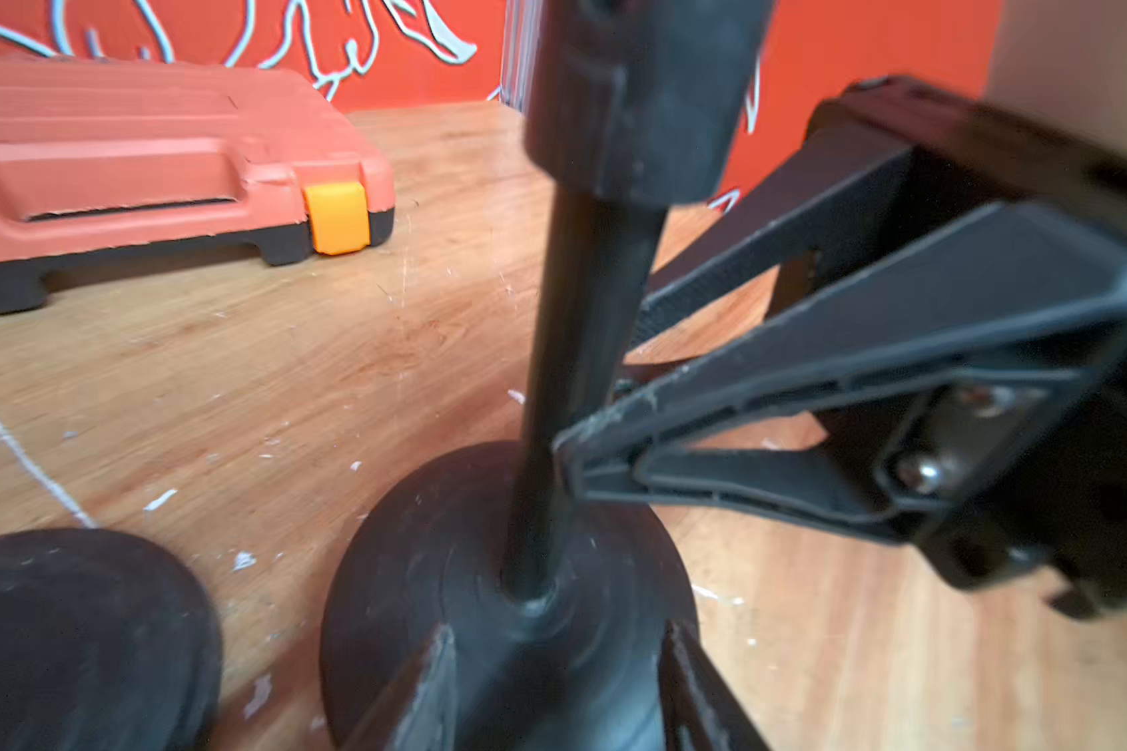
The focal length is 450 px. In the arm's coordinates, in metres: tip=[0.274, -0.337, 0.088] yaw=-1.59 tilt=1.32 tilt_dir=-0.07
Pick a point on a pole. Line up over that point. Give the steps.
Pole: at (581, 332)
Where the gripper would land: (532, 690)
Error right in the image ~ -0.007 m (measured parallel to the ground, though from here the point appears right of the landing spot)
Error up in the image ~ 0.018 m
Image right, in the arm's axes = (cos(yaw), sin(yaw)) = (cos(-1.59), sin(-1.59)) = (-0.019, -1.000)
Image up, in the arm's axes = (-sin(yaw), cos(yaw)) = (1.000, -0.019)
Move = error right * image right + error up * image up = -0.007 * (-0.019, -1.000) + 0.018 * (1.000, -0.019) = (0.018, 0.007) m
New position = tip + move = (0.274, -0.337) + (0.018, 0.007) = (0.292, -0.330) m
Distance to move = sqrt(0.018**2 + 0.007**2) = 0.019 m
Lined up before moving (within 0.02 m)? 0.019 < 0.02, so yes
